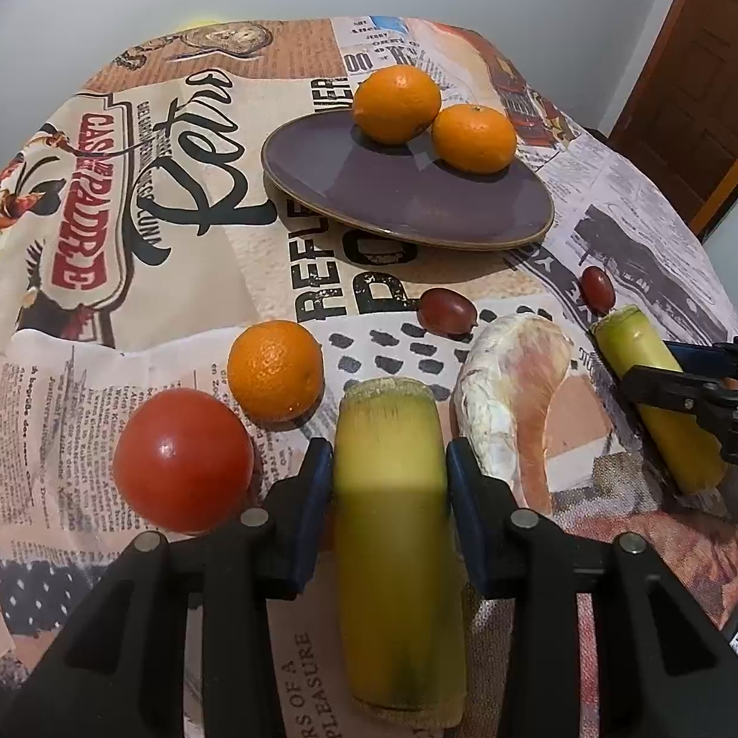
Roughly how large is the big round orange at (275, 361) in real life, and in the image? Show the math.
True size: about 3.7 cm
Opposite edges: (275, 320), (275, 422)
Size in pixels = 422 - 320 = 102 px
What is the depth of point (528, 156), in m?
0.28
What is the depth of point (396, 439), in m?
0.11
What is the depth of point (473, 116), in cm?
22.0
